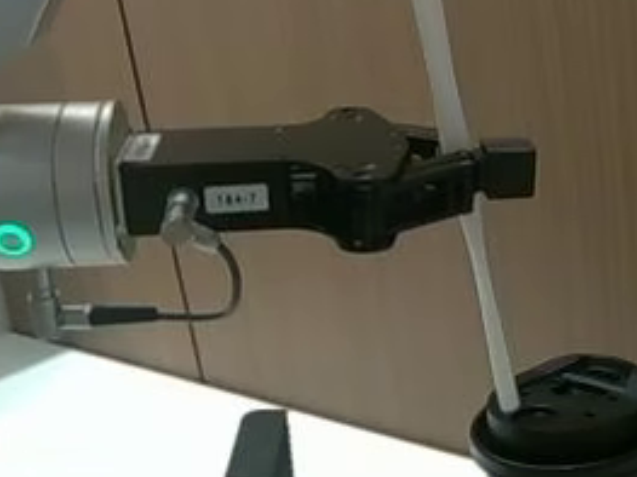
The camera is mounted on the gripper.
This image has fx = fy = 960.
Measured from the camera, the closer of the surface at (555,37) and the surface at (6,214) is the surface at (6,214).
The segment joining the surface at (64,456) and the surface at (59,153) has a length of 45.3 centimetres.
In this image, the depth of the surface at (64,456) is roughly 72.0 centimetres.
From the camera's viewpoint, the farther of the surface at (141,88) and the surface at (59,153) is the surface at (141,88).
Relative to the camera, the surface at (3,37) sits at a depth of 31.4 centimetres.
The surface at (432,177) is at a depth of 31.9 centimetres.
The distance of the surface at (3,37) from the surface at (6,214) is about 5.6 centimetres.
